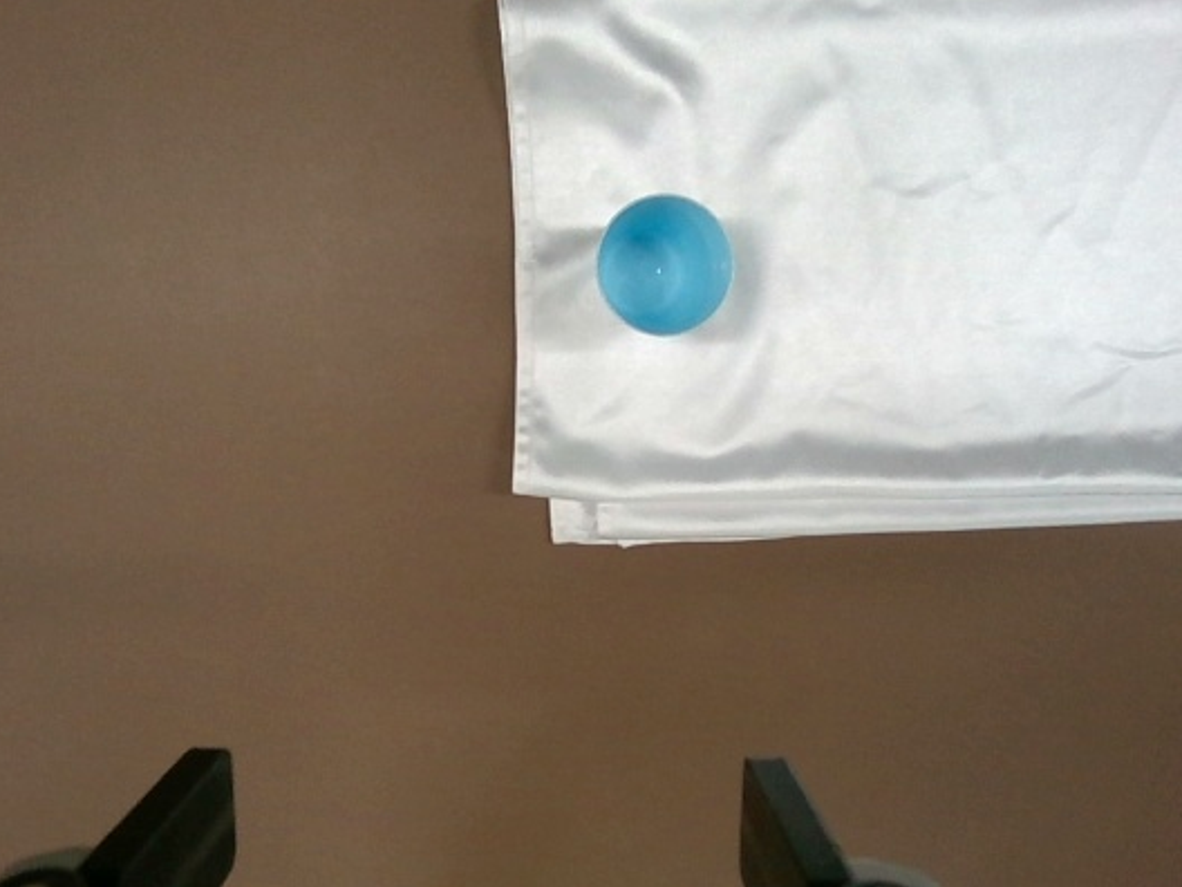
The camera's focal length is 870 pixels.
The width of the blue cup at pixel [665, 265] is 0.075 meters.
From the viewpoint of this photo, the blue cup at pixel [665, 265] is 0.465 meters away.
